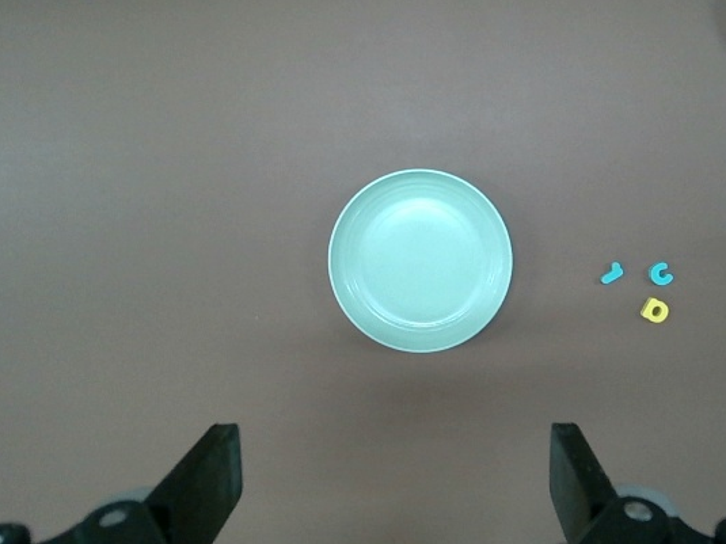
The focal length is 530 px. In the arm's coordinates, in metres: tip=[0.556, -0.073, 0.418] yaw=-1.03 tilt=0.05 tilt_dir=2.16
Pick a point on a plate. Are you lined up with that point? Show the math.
Plate: pixel (421, 258)
Where the gripper would land: (438, 258)
Offset right in the picture ≈ -0.019 m
Offset up in the picture ≈ 0.001 m
Picture right, in the arm's axes = (cos(yaw), sin(yaw)) = (cos(-1.03), sin(-1.03)) = (0.515, -0.857)
Picture up, in the arm's axes = (-sin(yaw), cos(yaw)) = (0.857, 0.515)
Move = offset right * picture right + offset up * picture up = -0.019 * (0.515, -0.857) + 0.001 * (0.857, 0.515) = (-0.009, 0.017) m
Target = tip + move = (0.556, -0.073) + (-0.009, 0.017) = (0.547, -0.056) m
Distance to move = sqrt((-0.009)^2 + 0.017^2) = 0.019 m
Lined up (within 0.02 m)? 0.019 < 0.02, so yes
